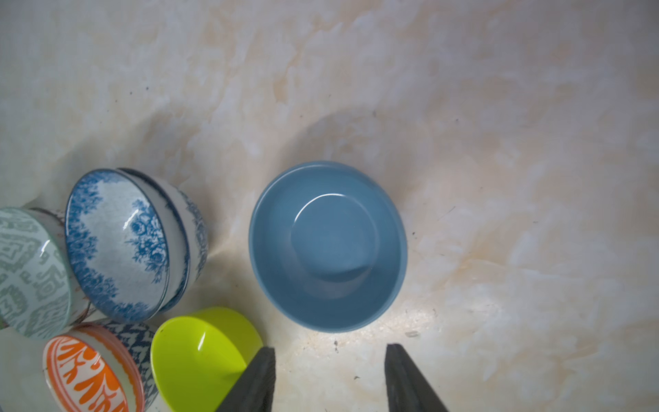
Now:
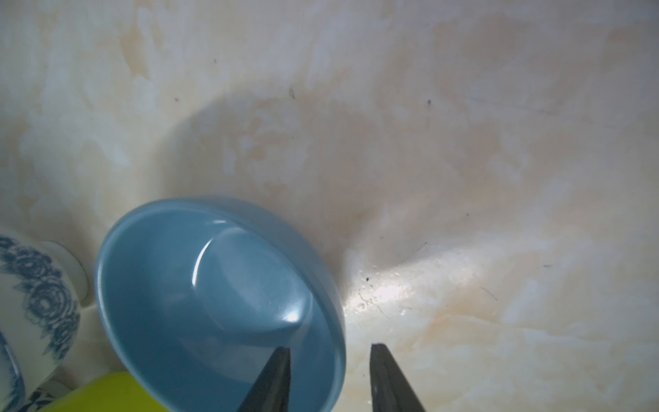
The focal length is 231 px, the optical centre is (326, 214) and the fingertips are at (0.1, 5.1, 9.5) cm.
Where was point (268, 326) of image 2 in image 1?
[340, 268]
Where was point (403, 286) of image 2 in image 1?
[438, 238]
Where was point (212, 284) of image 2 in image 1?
[304, 236]
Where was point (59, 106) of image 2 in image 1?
[223, 119]
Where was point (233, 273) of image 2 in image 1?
[321, 227]
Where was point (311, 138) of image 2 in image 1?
[383, 139]
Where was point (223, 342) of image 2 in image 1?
[308, 278]
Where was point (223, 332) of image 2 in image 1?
[308, 272]
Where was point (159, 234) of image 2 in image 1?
[293, 189]
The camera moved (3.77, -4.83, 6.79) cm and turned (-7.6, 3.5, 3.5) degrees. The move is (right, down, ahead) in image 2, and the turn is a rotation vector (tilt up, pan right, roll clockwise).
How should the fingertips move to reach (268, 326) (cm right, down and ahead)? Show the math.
In image 1: (340, 268)
Lens distortion: small
Corrected for the turn = (340, 268) rotated by (7.6, -3.5, -3.5) degrees = (328, 236)
Disparity in y = 236 - 326 = -90 px
Pixels from centre = 236 - 214 = 22 px
Depth = (focal length * move down - pixels from centre * move ahead) / disparity = (231 * (-4.83) - 22 * 6.79) / (-90) = (-1115.73 - 149.38) / (-90) = -1265.11 / (-90) = 14.1 cm
Right of the camera ≈ -3.6 cm
Down from the camera ≈ 6.3 cm
Offset = (right, down, depth) - fingertips = (-3.6, 6.3, 14.1) - (0.1, 5.1, 9.5) = (-3.7, 1.2, 4.6) cm
If I closed now, would that point be between the fingertips? no
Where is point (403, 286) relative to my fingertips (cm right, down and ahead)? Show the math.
In image 1: (438, 238)
Lens distortion: small
Corrected for the turn = (438, 238) rotated by (7.6, -3.5, -3.5) degrees = (421, 201)
Disparity in y = 201 - 286 = -85 px
Pixels from centre = 201 - 214 = -13 px
Depth = (focal length * move down - pixels from centre * move ahead) / disparity = (231 * (-4.83) - (-13) * 6.79) / (-85) = (-1115.73 - (-88.27)) / (-85) = -1027.46 / (-85) = 12.1 cm
Right of the camera ≈ 4.0 cm
Down from the camera ≈ 3.5 cm
Offset = (right, down, depth) - fingertips = (4.0, 3.5, 12.1) - (0.1, 5.1, 9.5) = (3.9, -1.6, 2.6) cm
If I closed now, would that point be between the fingertips? no
